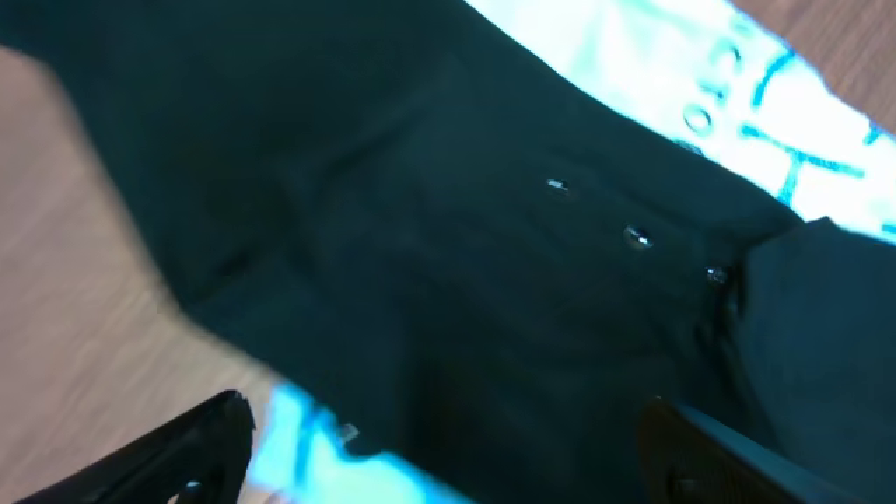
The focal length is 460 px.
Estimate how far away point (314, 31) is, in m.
0.260
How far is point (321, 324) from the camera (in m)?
0.222
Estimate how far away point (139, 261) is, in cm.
25.2
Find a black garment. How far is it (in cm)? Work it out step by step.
Pixel: (387, 191)
Edge pixels: (281, 373), (498, 30)
Size in the image = √((498 − 281)² + (373 − 30)²) = 406 px
Actual size ≈ 20.7 cm
Distance from the camera = focal length × actual size / size in the image = 460 × 20.7 / 406 = 23.5 cm
